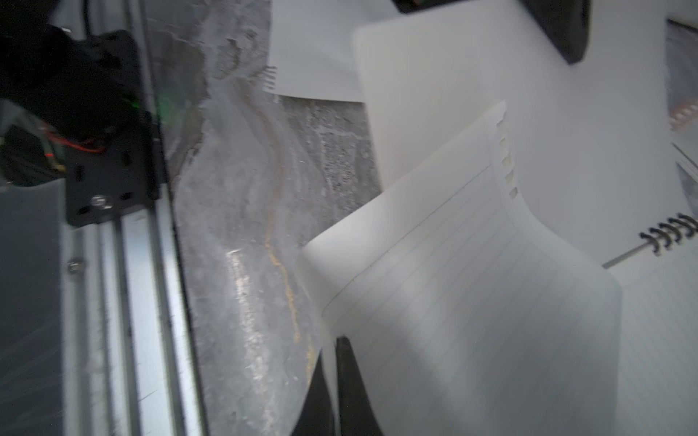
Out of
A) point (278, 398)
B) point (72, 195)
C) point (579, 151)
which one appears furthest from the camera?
point (579, 151)

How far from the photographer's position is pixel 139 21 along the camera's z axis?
0.914ft

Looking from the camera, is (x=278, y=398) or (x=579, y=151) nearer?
(x=278, y=398)

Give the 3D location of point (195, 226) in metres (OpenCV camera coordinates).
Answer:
(-0.125, 0.010, 0.213)

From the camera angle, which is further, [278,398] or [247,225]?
[247,225]

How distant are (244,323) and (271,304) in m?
0.023

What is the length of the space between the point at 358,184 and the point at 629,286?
229 mm

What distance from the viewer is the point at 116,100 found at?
0.217 metres

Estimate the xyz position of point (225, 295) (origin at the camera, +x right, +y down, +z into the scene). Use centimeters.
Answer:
(-9.1, 6.1, 19.6)

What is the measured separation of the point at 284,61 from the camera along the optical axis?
0.261 metres

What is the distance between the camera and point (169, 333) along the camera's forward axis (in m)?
0.188

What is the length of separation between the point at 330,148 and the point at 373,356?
0.540 ft

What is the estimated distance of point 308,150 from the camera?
23.1 cm

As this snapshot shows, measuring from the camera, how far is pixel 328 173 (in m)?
0.225

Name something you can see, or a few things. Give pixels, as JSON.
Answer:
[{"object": "lined page", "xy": [472, 283]}]

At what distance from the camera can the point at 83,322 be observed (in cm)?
18.8

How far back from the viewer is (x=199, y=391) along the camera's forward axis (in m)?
0.177

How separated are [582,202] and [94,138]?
0.433m
